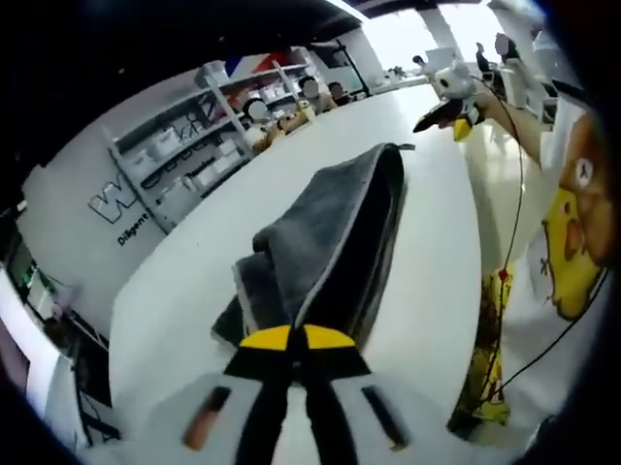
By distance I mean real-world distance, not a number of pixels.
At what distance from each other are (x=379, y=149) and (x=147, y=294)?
28.19 inches

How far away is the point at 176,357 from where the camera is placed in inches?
8.85

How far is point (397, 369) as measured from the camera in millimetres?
117

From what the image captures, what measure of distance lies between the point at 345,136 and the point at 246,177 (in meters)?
0.486

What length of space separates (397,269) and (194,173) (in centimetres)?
298.6

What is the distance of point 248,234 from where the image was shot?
41.1 centimetres

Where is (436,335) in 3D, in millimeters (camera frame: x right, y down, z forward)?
(104, 81, 120)

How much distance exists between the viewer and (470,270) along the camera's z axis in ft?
0.457

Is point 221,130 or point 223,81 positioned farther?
point 221,130

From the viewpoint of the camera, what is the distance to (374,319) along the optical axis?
0.162 metres

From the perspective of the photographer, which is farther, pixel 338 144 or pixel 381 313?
pixel 338 144

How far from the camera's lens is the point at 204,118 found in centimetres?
251.6

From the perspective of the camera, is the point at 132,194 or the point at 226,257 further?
the point at 132,194

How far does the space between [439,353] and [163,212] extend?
64.15 inches

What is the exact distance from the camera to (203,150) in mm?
2579

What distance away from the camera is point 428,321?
0.133 meters

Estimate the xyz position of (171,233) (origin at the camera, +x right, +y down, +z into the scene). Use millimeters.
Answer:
(-703, 9, 914)

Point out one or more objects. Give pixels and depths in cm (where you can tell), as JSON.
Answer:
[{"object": "bench", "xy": [175, 292], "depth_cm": 38.9}, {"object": "towel", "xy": [325, 232]}]
